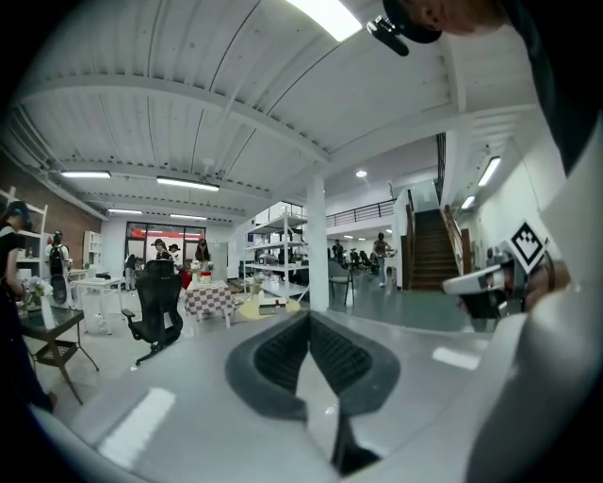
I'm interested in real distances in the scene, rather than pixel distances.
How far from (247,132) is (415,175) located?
27.454 ft

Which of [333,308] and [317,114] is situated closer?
[317,114]

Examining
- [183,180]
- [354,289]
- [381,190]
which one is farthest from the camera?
[381,190]

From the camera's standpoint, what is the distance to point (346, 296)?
244.3cm

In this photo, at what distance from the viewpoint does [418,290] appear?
2.749 meters

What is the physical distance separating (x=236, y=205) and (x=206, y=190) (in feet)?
4.256

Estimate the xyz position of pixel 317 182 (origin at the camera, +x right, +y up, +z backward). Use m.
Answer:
(0.189, 1.069, -2.466)

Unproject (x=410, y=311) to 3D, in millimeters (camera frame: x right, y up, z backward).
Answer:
(1616, -1103, -1792)

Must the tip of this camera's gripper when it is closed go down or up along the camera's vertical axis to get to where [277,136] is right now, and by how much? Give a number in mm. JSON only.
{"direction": "up", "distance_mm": 1395}

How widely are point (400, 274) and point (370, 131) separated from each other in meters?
3.035

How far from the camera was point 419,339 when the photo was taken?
3.664ft

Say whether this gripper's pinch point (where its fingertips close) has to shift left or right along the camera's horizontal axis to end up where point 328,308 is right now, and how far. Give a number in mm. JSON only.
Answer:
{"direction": "right", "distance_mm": 366}

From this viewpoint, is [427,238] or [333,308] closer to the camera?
[333,308]

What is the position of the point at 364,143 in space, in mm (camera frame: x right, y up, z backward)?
(851, 1445, -1779)

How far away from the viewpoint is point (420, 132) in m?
1.238

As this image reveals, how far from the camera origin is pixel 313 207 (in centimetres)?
243.7

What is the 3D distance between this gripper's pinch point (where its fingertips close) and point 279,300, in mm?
1329

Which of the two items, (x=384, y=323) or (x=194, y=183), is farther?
(x=194, y=183)

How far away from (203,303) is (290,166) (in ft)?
9.114

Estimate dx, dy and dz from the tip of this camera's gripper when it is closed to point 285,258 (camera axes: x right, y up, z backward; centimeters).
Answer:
(-32.2, -21.7, -201.9)

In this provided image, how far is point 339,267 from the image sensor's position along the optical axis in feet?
8.156

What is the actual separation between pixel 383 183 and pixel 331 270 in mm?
7290

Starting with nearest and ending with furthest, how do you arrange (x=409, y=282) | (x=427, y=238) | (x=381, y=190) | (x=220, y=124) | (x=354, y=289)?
(x=220, y=124), (x=409, y=282), (x=354, y=289), (x=427, y=238), (x=381, y=190)

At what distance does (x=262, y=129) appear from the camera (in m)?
1.413

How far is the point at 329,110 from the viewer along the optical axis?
136.9 centimetres

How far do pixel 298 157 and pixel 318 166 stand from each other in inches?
16.11

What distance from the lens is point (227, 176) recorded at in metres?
2.705
